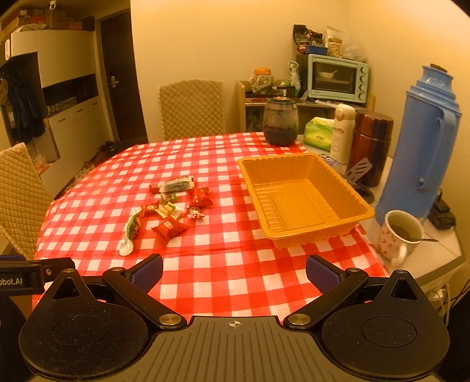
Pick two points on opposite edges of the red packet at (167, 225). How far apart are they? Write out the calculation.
Physical span ≈ 3.9 cm
Endpoints: (163, 219), (175, 236)
Span in the image = √((175 - 163)² + (236 - 219)²) = 21 px
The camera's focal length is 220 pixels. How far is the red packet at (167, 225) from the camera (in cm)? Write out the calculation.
Depth = focal length · physical span / span in the image = 220 · 3.9 / 21 = 40.9 cm
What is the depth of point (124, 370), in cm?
3.4
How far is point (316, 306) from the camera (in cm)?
6.3
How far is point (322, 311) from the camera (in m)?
0.06
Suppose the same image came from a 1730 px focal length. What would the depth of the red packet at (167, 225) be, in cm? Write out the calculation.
Depth = focal length · physical span / span in the image = 1730 · 3.9 / 21 = 321.3 cm
